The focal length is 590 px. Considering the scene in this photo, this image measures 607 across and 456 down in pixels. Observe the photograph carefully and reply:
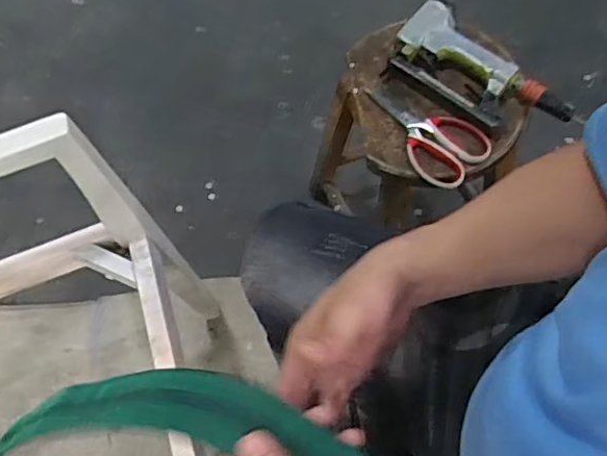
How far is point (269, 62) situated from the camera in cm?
137.2

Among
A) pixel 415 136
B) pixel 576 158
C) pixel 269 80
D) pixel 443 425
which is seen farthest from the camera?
pixel 269 80

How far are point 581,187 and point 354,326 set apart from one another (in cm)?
21.9

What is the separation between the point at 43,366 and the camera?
1.146m

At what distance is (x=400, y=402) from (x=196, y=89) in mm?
872

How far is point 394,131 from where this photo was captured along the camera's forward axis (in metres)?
0.784

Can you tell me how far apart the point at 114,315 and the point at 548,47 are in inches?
43.35

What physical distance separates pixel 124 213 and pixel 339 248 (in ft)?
0.929

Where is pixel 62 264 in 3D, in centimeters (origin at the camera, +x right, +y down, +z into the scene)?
(-31.9, 4.9, 78.0)

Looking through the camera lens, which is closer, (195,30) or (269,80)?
(269,80)

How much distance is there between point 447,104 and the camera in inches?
31.01

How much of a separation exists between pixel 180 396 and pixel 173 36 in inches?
51.10

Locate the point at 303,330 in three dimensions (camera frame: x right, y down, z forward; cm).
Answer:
(0.0, 7.3, 41.6)

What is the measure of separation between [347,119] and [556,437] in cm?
65.0

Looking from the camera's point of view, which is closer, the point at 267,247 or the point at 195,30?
the point at 267,247

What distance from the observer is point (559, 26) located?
1.377 meters

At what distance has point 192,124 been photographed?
1.254 meters

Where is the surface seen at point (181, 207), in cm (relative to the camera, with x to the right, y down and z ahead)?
(-25.9, -4.3, 124.6)

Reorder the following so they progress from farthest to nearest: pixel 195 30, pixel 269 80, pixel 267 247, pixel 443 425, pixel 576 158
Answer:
pixel 195 30 > pixel 269 80 > pixel 267 247 > pixel 443 425 > pixel 576 158

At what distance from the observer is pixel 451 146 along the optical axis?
29.94 inches

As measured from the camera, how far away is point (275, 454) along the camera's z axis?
35.0 centimetres

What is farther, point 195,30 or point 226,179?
point 195,30

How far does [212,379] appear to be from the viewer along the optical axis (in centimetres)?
37.2
